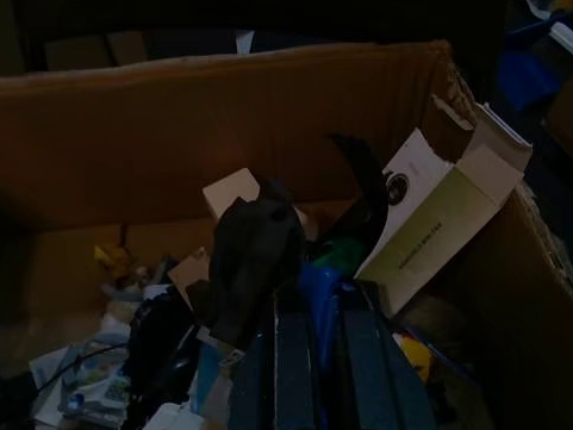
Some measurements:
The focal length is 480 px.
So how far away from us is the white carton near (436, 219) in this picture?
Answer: Around 34.0 centimetres.
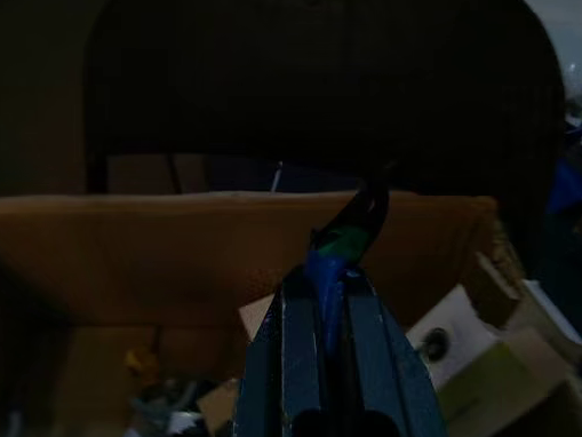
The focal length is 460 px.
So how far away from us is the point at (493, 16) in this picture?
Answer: Around 34.5 centimetres.
